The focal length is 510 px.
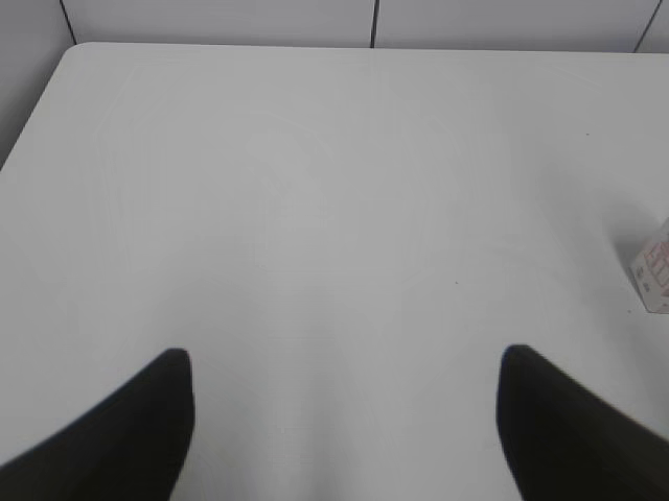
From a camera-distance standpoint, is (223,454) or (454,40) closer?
(223,454)

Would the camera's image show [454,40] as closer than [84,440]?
No

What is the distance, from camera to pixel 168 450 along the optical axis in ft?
0.326

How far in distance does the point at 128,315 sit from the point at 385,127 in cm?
33.8

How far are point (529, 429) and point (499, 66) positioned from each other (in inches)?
25.69

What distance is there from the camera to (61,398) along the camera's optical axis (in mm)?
360

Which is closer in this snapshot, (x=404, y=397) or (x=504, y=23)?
(x=404, y=397)

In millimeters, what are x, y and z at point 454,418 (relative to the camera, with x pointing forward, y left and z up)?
(355, -82, -127)

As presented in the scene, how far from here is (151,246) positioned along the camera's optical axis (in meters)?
0.458

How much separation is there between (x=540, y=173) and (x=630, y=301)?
16.1 centimetres

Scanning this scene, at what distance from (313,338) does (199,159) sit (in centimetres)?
25.0

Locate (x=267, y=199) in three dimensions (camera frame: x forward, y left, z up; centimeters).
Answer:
(50.2, 6.6, 3.3)

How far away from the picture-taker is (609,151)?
551 mm

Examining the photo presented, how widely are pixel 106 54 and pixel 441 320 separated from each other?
566 millimetres

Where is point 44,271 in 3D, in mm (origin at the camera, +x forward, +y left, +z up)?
(437, 244, -32)

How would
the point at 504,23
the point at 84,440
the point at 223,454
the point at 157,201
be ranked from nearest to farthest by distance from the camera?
the point at 84,440 < the point at 223,454 < the point at 157,201 < the point at 504,23

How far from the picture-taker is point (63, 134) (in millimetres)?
568

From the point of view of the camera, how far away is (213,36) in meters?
0.711

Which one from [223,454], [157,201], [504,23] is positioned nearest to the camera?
[223,454]

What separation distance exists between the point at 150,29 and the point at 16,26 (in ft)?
0.553

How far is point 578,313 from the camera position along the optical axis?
41.3 centimetres

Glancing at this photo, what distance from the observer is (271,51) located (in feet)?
2.302

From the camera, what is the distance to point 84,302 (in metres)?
0.416
